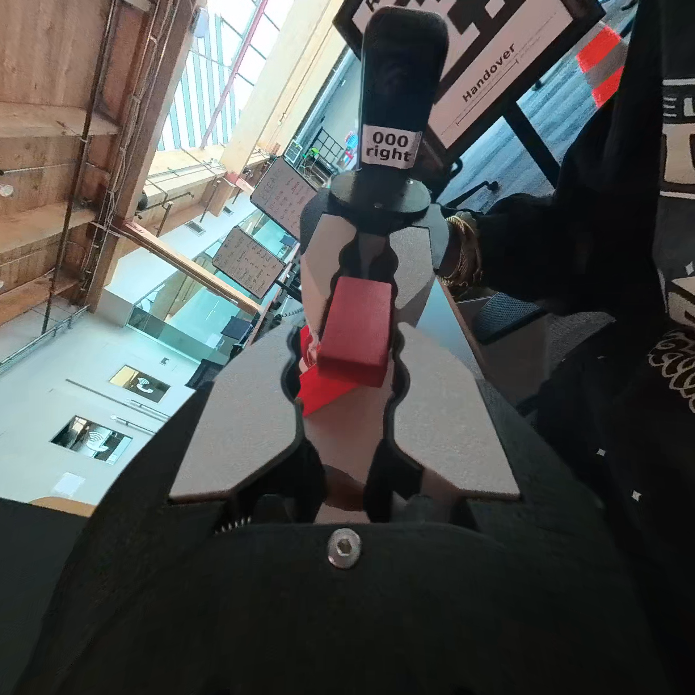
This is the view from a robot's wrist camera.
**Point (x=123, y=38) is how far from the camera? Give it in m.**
3.02 metres

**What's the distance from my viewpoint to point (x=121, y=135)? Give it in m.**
3.54 metres

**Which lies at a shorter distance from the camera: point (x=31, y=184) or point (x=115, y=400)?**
point (x=31, y=184)

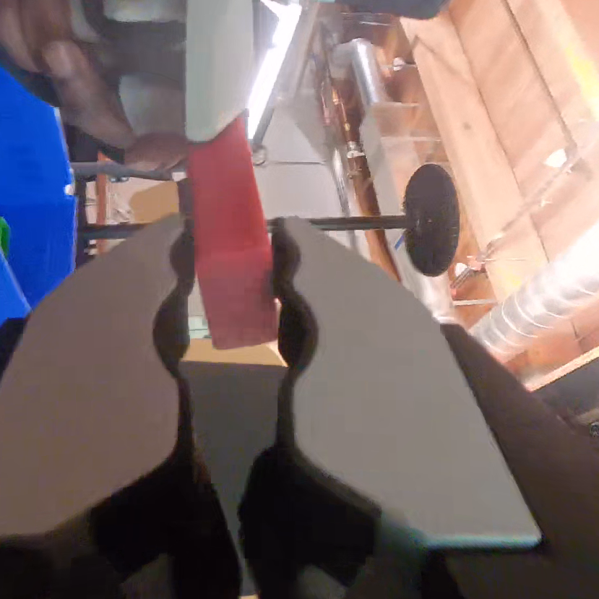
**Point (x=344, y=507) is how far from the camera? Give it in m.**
0.07 metres

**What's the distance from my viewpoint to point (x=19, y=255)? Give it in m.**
0.57 metres

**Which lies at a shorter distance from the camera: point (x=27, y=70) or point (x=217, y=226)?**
point (x=217, y=226)

